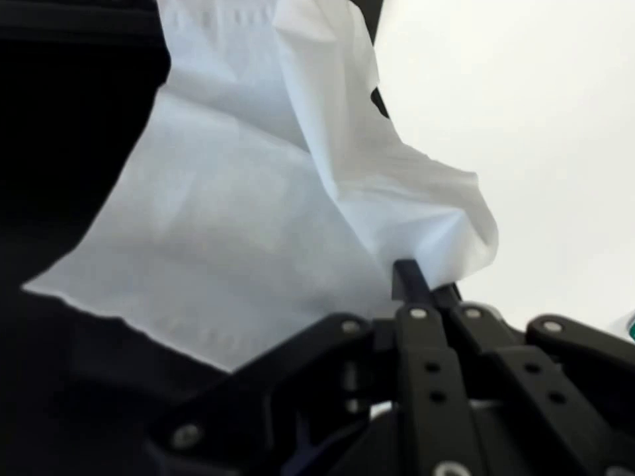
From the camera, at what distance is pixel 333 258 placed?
0.180 meters

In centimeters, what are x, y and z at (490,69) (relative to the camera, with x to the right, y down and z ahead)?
(10.6, -10.4, 29.7)

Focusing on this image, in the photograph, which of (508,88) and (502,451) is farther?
(508,88)

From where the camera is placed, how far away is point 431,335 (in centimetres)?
11.6

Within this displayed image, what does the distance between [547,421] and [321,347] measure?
49 millimetres

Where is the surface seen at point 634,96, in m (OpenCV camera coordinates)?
(0.225, -0.101, 0.341)

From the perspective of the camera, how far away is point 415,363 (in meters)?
0.098

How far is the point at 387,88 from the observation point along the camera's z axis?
11.31 inches

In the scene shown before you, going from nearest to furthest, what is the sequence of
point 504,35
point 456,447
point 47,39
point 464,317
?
1. point 456,447
2. point 464,317
3. point 47,39
4. point 504,35

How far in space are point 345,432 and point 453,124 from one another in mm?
249

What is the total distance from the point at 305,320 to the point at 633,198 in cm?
37.6

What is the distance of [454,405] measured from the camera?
0.086m

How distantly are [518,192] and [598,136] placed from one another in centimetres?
6.9

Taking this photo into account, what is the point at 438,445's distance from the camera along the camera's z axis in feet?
0.242

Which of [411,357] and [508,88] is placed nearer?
[411,357]

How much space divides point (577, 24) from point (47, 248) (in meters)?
0.345

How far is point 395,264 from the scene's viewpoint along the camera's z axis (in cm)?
16.7

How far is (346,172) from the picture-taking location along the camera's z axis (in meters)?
0.175

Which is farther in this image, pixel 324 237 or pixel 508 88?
pixel 508 88

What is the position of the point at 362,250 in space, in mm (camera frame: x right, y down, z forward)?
(17, 5, 176)

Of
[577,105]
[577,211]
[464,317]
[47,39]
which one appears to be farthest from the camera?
[577,211]

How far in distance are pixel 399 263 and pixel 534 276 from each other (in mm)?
346

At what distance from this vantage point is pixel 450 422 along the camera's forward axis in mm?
80
